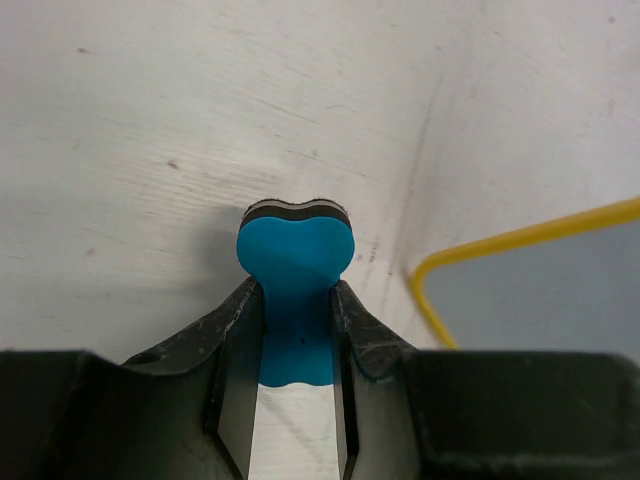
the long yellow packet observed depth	No long yellow packet in view
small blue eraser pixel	(295,270)
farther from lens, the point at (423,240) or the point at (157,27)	The point at (423,240)
